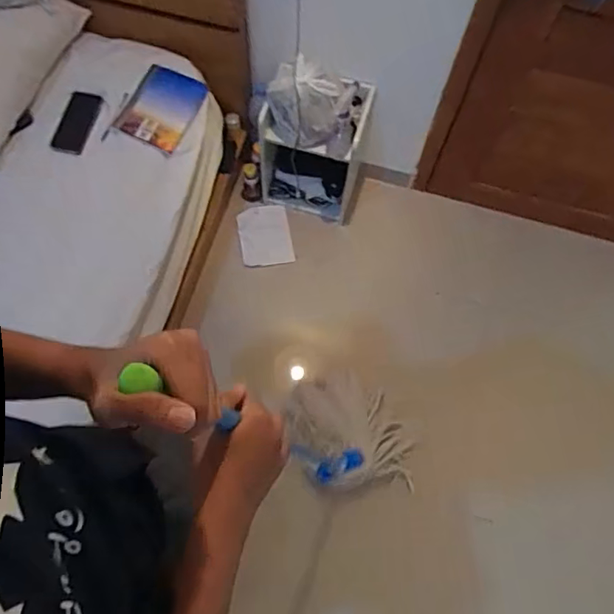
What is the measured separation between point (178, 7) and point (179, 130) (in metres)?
0.313

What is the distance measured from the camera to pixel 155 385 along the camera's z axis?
1.146 ft

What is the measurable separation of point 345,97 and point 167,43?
49.8 centimetres

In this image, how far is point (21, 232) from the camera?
4.045 feet

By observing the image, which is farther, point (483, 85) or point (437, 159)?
point (437, 159)

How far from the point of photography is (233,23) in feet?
4.423

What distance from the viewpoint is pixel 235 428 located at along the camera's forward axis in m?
0.518

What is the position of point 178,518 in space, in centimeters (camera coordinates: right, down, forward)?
(-14.8, 24.3, 62.9)

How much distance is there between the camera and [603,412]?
1821 mm

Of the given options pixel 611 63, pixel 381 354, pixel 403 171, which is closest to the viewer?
pixel 611 63

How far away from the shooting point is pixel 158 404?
0.333 metres

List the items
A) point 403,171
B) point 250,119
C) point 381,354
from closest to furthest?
point 250,119
point 403,171
point 381,354

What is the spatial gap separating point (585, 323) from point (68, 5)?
1.799 metres

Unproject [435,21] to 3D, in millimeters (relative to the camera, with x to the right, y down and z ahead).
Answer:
(370, -820, 1571)

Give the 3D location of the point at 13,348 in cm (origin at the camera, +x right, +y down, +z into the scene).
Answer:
(-22.7, 3.2, 42.3)

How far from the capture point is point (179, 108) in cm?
133.9

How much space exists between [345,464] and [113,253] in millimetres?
773

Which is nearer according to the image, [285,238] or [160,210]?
[160,210]

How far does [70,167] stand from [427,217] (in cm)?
116.8

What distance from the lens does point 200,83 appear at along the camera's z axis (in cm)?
136.7

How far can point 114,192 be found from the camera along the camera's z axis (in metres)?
1.307

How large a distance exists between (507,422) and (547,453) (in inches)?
6.49
